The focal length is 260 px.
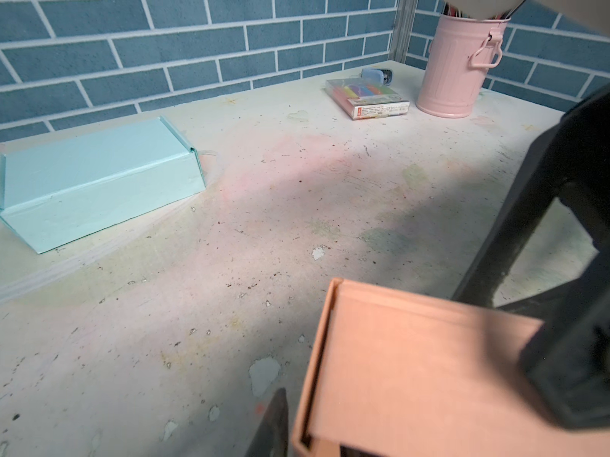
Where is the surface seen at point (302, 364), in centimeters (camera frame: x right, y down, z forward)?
(-0.2, 8.1, 15.7)

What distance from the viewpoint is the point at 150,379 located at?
15.3cm

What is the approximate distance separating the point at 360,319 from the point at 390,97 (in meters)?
0.457

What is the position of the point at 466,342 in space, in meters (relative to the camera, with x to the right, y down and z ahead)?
(0.039, 0.026, 0.059)

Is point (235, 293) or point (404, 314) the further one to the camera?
point (235, 293)

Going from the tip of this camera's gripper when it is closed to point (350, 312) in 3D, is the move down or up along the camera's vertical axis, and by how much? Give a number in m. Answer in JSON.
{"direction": "up", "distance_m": 0.037}

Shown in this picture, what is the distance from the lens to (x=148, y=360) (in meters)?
0.161

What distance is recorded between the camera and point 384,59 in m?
0.741

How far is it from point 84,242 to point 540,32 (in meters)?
0.779

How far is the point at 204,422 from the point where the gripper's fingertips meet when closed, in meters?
0.085

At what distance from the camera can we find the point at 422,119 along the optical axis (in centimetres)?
42.8

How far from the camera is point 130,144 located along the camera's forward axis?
0.899 ft

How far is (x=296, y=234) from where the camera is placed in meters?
0.240

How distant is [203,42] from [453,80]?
0.425 metres

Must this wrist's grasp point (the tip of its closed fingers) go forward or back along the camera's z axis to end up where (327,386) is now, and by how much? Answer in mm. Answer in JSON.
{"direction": "back", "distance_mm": 36}

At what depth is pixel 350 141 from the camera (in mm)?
373

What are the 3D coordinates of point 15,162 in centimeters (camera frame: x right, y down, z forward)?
(-26.7, -5.6, 25.0)

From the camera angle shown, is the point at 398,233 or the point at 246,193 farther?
the point at 246,193

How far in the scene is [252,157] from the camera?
34.1 cm

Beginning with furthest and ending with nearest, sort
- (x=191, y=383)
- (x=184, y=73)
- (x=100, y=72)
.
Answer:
(x=184, y=73) > (x=100, y=72) > (x=191, y=383)

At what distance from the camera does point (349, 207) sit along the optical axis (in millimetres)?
268

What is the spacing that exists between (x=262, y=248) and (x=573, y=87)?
0.648 m

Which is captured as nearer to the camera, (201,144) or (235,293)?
(235,293)

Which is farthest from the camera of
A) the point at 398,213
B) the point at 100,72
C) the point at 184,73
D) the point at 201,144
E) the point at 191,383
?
the point at 184,73

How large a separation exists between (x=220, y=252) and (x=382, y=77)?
47.0 centimetres

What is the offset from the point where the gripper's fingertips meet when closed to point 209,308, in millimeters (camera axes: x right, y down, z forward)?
(-72, -3, 97)

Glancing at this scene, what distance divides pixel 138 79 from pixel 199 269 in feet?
1.329
